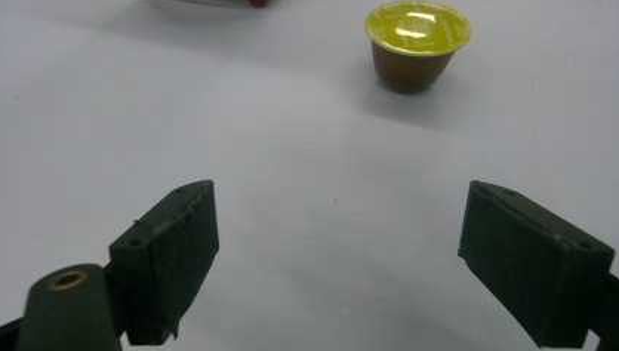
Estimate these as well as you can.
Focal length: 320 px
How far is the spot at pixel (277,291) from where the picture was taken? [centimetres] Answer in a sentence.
The spot at pixel (277,291) is at a depth of 13.0 centimetres.

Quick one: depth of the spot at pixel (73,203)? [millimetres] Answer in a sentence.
The distance between the lens and the spot at pixel (73,203) is 159 millimetres.

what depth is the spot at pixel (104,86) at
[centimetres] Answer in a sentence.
In this image, the depth of the spot at pixel (104,86) is roughly 20.9 centimetres.

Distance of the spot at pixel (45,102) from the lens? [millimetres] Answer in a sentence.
In camera coordinates, the spot at pixel (45,102) has a depth of 204 millimetres.

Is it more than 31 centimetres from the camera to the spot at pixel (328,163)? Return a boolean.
false

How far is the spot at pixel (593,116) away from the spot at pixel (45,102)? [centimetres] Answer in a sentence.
The real-world distance between the spot at pixel (593,116) and the spot at pixel (45,102) is approximately 32.7 centimetres.

